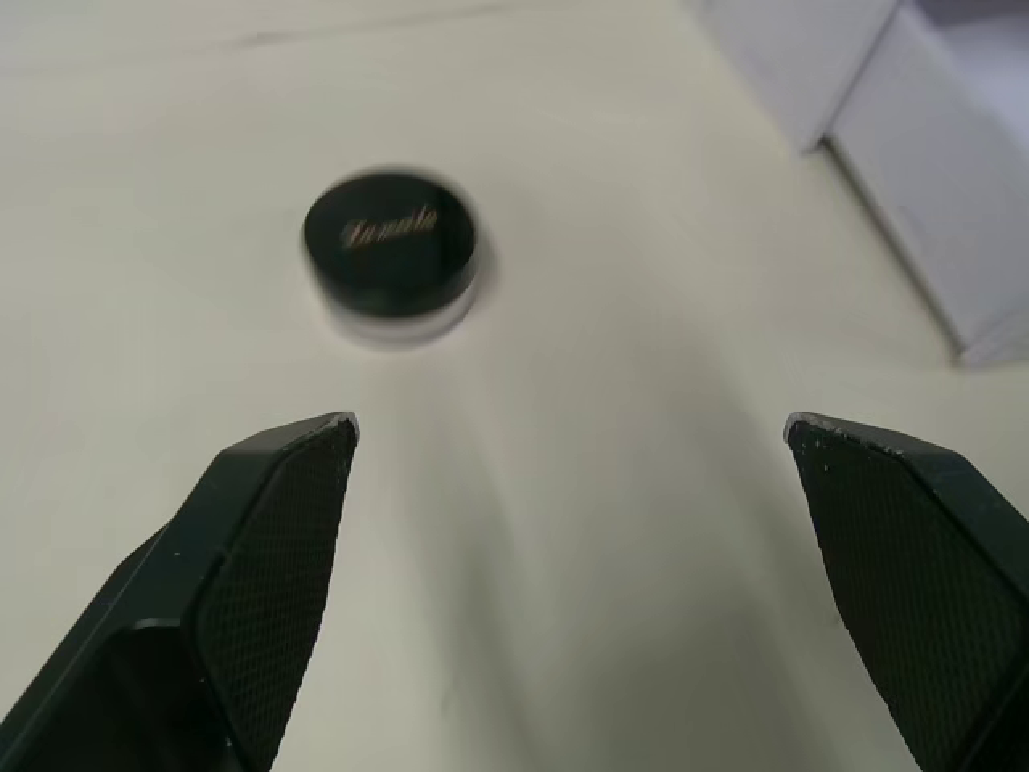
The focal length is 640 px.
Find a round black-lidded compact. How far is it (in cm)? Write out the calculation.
Location: (391, 237)
Edge pixels: (389, 172), (389, 338)
Apparent span = 338 − 172 = 166 px
Real span ≈ 5.3 cm
Distance = focal length × real span ÷ apparent span = 640 × 5.3 ÷ 166 = 20.4 cm
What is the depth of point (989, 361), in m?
0.204
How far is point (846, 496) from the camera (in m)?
0.084
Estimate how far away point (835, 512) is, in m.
0.086
